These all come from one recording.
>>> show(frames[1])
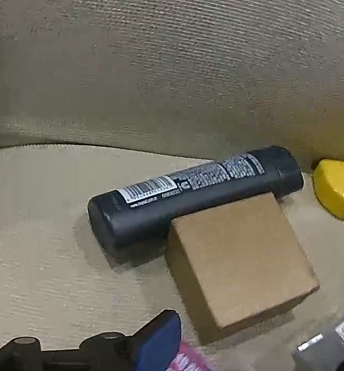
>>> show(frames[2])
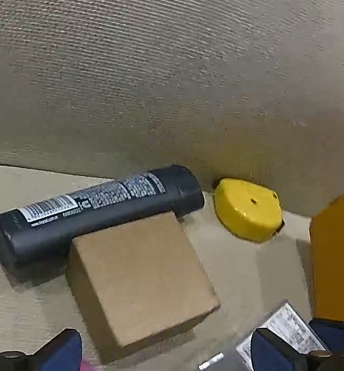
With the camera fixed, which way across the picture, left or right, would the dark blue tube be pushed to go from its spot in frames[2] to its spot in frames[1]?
right
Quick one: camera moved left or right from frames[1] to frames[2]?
right
